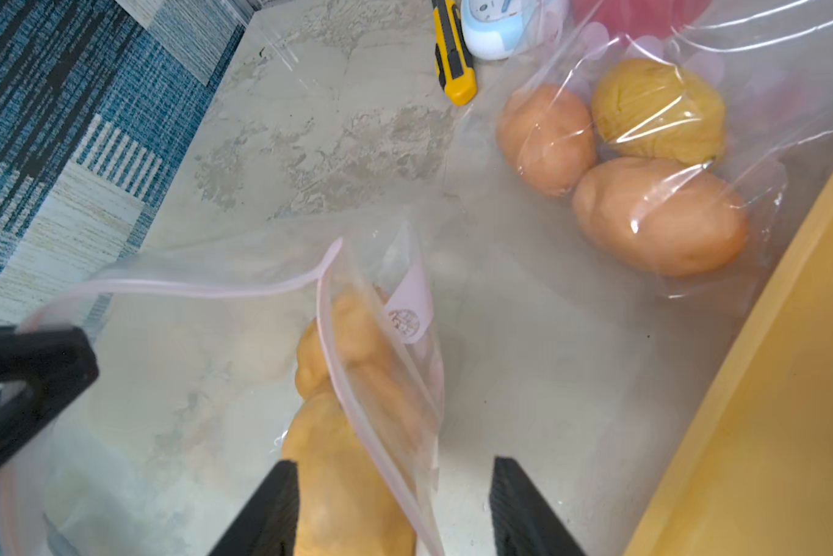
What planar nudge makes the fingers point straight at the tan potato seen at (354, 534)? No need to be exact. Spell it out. Left by fifteen millimetres; down by fifty-nine millimetres.
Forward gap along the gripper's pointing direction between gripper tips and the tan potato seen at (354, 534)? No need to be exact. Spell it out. Twenty-six millimetres.
